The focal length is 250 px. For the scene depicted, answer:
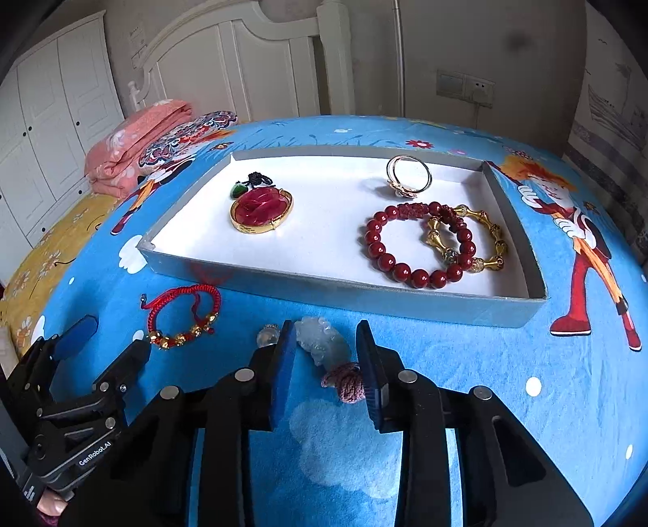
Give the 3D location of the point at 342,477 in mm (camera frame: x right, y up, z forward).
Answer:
(8, -98, 86)

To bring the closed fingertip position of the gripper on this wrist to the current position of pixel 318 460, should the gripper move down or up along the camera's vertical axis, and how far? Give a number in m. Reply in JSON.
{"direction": "down", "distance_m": 0.055}

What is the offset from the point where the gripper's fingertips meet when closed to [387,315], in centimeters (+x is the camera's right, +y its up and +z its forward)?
(3.5, 0.9, 1.2)

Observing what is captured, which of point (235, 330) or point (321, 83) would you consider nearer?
point (235, 330)

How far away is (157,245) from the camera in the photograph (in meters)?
0.18

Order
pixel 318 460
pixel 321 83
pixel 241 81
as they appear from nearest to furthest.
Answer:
pixel 318 460 < pixel 321 83 < pixel 241 81

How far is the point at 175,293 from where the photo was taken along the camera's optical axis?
0.552ft

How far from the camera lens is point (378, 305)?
0.435 feet

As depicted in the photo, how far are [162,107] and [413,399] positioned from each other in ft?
4.33

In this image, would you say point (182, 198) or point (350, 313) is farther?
point (182, 198)

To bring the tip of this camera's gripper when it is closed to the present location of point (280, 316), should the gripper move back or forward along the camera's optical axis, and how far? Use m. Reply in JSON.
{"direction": "forward", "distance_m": 0.021}

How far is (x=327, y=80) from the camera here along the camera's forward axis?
63.2cm

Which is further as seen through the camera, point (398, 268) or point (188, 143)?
point (188, 143)

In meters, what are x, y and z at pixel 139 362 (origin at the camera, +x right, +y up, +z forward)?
(-0.124, -0.063, 0.123)

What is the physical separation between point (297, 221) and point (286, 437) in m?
0.16

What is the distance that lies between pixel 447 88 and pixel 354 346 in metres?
0.77

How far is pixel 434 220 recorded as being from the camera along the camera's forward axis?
0.17 metres

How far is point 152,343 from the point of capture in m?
0.14

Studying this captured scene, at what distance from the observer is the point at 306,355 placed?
131mm

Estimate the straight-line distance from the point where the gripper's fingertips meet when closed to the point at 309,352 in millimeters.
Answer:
14

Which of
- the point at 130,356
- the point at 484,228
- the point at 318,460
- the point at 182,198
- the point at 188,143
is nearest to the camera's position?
the point at 318,460

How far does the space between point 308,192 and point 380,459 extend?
8.61 inches

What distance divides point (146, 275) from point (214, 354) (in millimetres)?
121

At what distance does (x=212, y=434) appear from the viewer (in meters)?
0.05

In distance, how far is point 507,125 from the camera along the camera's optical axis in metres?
0.50

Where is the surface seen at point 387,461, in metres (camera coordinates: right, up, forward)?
(0.029, -0.091, 0.089)

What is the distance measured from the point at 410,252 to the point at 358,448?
0.13 metres
